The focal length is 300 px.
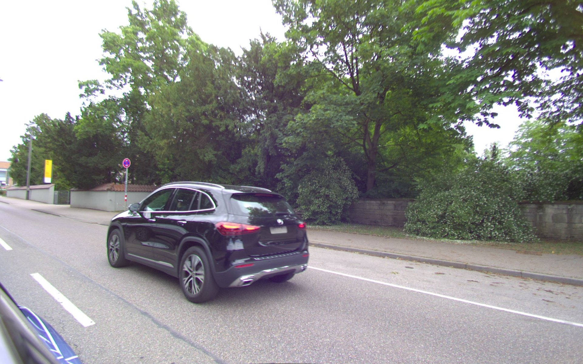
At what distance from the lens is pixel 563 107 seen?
42.3ft

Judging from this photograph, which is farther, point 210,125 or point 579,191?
point 210,125

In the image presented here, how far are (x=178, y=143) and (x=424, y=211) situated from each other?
12748 mm

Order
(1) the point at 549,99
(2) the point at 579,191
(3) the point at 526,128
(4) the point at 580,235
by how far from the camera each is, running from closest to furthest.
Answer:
(4) the point at 580,235
(2) the point at 579,191
(1) the point at 549,99
(3) the point at 526,128

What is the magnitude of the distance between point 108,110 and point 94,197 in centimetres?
698

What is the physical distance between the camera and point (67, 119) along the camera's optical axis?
2404cm

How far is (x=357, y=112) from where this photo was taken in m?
10.8

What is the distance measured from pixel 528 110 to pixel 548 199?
313cm

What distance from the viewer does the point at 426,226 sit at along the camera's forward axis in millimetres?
10805

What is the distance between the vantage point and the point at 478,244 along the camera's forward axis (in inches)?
367

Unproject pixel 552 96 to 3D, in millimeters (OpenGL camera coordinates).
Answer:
(11337, 3507, -12917)

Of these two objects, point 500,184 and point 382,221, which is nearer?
point 500,184

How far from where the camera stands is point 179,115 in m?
14.6

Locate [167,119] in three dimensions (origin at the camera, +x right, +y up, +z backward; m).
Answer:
(-5.85, 2.91, -14.86)

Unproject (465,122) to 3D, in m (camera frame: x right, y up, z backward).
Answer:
(6.60, 2.10, -11.18)

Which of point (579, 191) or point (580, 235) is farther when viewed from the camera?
point (579, 191)

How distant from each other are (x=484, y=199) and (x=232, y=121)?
11.7m

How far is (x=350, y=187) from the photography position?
1396cm

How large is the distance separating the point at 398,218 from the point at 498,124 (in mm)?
5861

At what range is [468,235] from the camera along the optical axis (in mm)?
9974

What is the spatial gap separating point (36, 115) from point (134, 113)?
3964cm

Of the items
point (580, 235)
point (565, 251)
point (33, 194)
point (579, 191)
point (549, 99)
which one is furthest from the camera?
point (33, 194)

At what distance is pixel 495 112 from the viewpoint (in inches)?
392
